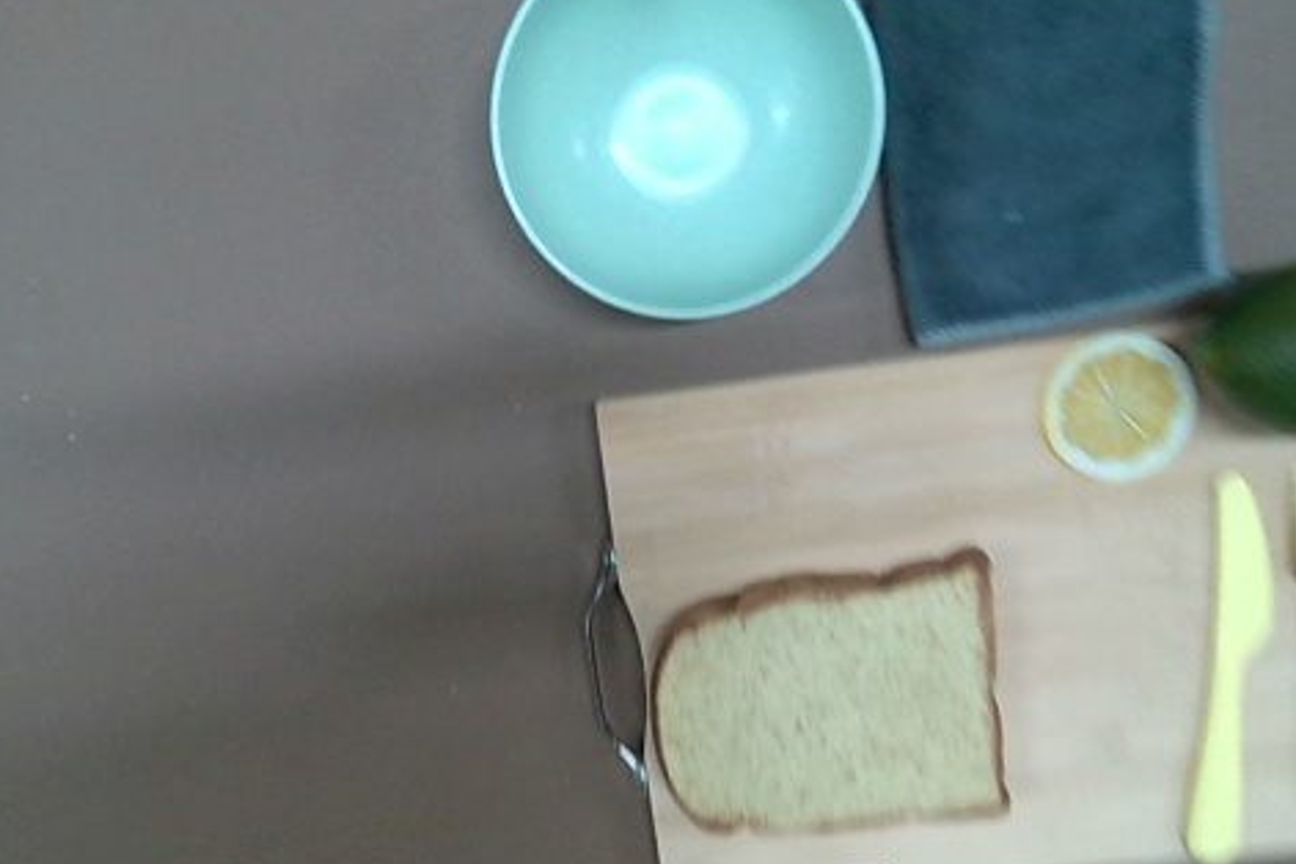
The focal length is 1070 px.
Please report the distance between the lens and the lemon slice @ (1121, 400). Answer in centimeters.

It's 42cm away.

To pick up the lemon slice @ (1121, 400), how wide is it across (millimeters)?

Best guess: 59mm.

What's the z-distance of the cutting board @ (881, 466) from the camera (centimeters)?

43cm from the camera.

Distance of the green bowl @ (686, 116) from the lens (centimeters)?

Looks like 40cm.

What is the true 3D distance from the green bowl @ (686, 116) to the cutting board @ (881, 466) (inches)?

About 6in, straight-line.

